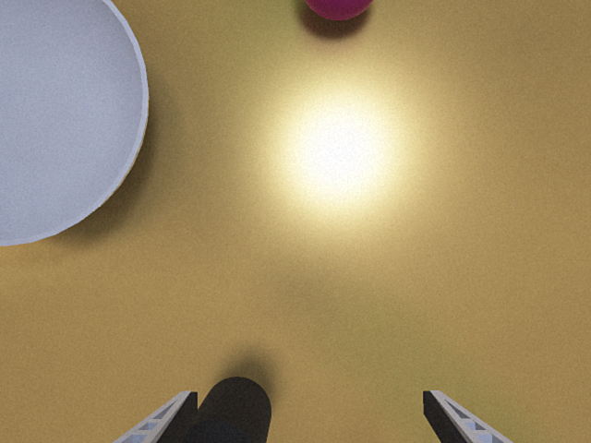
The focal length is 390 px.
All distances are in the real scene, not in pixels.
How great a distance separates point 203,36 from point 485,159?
19.8 centimetres

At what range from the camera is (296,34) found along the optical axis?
0.256 meters

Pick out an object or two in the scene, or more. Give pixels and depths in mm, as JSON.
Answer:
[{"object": "cylinder", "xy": [232, 413], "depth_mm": 194}, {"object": "bowl", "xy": [66, 113], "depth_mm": 253}]

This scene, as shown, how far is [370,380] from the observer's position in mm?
243

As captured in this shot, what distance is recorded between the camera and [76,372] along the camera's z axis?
9.79 inches

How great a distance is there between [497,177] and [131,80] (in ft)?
0.766

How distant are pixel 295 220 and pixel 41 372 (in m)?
0.188

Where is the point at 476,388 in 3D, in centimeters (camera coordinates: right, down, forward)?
(11.1, 10.2, 24.1)

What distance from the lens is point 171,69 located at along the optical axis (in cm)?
25.7

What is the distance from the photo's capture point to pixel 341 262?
0.248 metres

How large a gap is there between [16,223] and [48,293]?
5.0 cm

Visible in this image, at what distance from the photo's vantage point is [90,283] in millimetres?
251

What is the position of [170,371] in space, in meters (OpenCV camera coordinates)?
(-0.079, 0.094, 0.247)

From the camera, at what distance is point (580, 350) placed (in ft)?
0.790

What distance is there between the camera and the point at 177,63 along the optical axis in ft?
0.844
